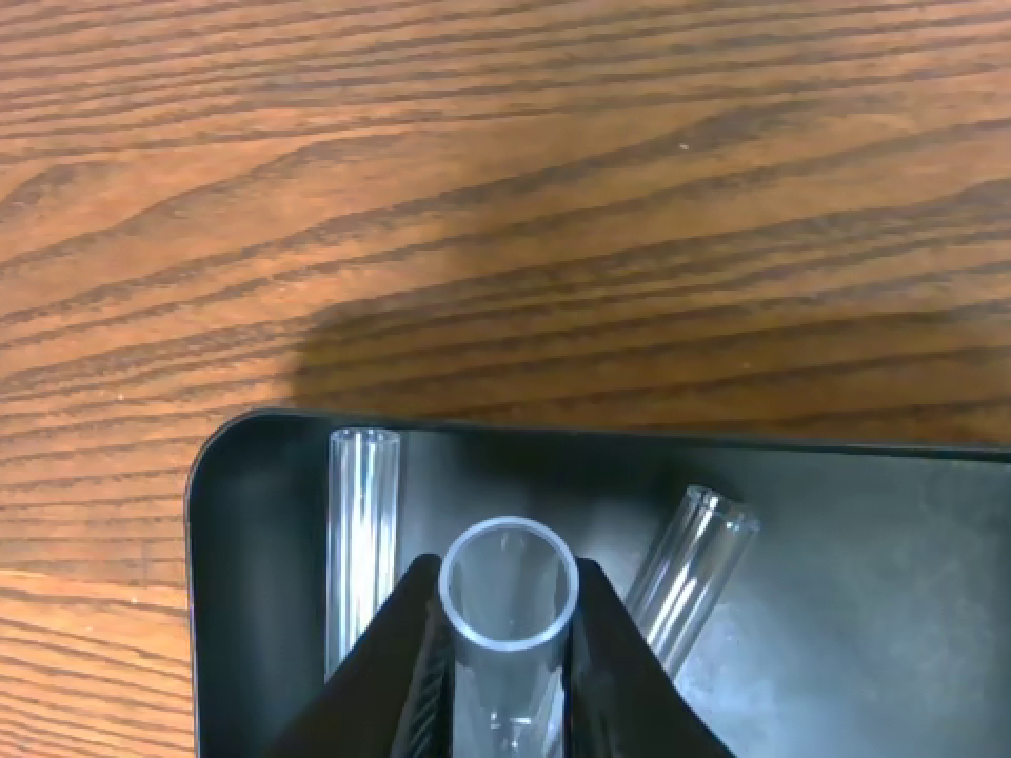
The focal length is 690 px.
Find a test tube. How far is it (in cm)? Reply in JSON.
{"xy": [694, 556], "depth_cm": 15.7}
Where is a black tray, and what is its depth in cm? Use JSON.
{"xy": [946, 622], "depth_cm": 14.7}
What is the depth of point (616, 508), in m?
0.162
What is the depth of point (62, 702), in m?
0.212
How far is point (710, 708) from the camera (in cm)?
16.1
